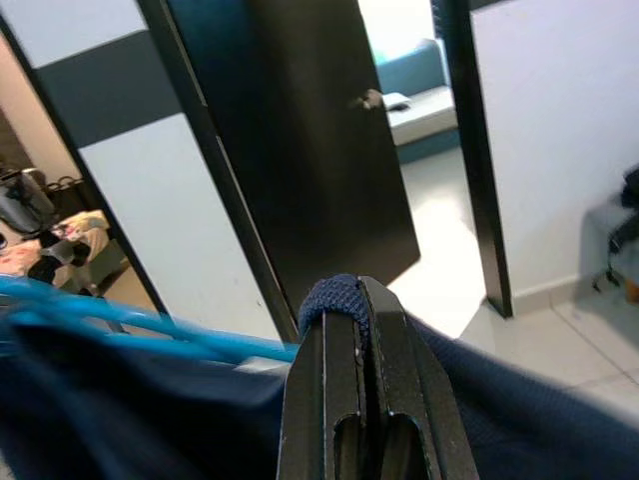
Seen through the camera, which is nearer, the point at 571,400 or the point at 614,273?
the point at 571,400

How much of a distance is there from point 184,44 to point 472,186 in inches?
36.83

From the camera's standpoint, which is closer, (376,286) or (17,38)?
(376,286)

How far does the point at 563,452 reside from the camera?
91 millimetres

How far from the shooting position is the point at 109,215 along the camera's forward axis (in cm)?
115.0

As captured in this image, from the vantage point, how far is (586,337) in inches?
44.75

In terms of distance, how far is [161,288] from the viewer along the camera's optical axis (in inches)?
48.70

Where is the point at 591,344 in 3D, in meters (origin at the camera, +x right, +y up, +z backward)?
(0.758, -0.328, -1.113)

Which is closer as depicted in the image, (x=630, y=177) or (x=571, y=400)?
(x=571, y=400)

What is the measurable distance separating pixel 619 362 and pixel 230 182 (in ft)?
3.799

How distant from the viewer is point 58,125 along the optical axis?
1065 mm

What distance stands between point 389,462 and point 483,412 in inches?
1.68

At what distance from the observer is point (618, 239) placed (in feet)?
3.372

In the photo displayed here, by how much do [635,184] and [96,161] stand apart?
1.431 m

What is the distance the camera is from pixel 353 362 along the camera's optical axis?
74 millimetres

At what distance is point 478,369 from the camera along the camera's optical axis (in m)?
0.098

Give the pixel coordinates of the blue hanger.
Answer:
(150, 335)

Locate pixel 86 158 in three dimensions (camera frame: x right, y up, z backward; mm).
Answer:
(-637, 186, -1099)
